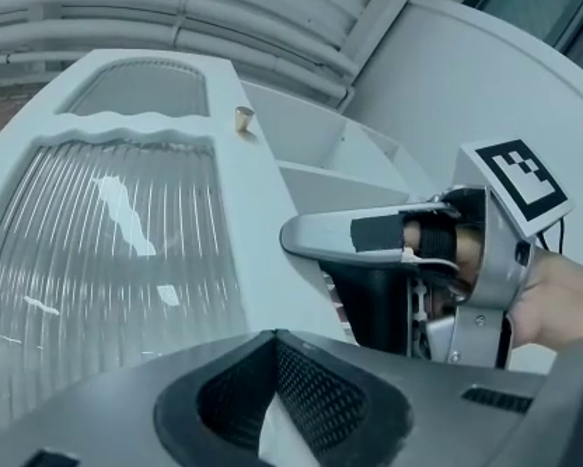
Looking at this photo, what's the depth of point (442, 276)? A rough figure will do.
~108 millimetres
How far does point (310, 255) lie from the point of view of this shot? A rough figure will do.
~128 millimetres
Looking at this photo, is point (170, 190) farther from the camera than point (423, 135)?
No
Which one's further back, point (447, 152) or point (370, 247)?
Point (447, 152)
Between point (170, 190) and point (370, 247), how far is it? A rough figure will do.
~145 millimetres
